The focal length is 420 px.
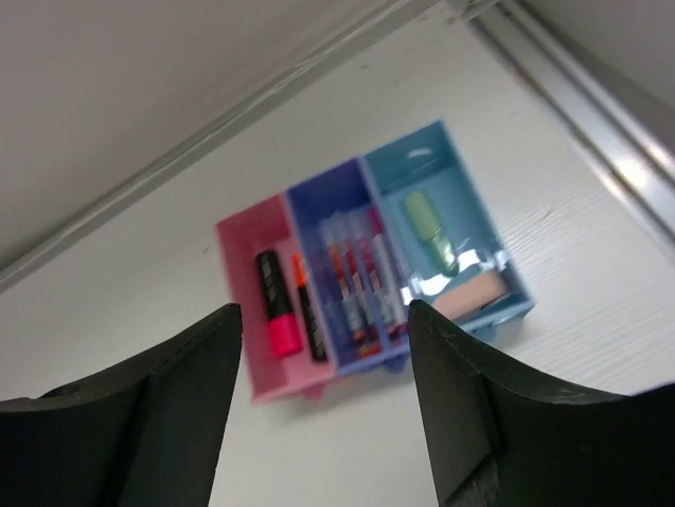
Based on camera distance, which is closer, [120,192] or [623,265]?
[623,265]

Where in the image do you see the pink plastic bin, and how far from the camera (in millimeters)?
(234, 241), 400 millimeters

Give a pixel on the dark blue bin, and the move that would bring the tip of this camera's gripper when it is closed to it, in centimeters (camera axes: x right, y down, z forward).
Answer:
(316, 190), offset (-1.5, -7.8, 22.7)

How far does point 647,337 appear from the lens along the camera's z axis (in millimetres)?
315

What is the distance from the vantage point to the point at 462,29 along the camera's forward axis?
1.435ft

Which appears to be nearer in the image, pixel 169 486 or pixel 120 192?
pixel 169 486

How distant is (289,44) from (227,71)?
7.8 centimetres

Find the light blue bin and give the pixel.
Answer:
(454, 143)

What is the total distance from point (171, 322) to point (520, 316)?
35.1 centimetres

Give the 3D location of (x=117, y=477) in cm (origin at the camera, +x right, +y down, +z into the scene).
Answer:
(-3.6, 3.6, 6.7)

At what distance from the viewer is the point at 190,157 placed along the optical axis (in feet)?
1.683

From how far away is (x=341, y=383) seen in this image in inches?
14.91

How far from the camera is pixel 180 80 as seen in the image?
458mm

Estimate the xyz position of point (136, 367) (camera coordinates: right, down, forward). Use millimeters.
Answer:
(-44, 24, 89)

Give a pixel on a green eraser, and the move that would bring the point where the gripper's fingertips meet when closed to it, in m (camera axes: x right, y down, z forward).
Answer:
(427, 227), offset (0.085, -0.045, 0.229)

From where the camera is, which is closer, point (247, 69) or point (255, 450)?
point (255, 450)

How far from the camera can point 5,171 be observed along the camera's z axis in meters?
0.462

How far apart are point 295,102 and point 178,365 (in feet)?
1.436

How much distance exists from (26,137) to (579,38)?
1.900 feet

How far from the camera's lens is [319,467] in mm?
366

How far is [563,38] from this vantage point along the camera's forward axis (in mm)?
420
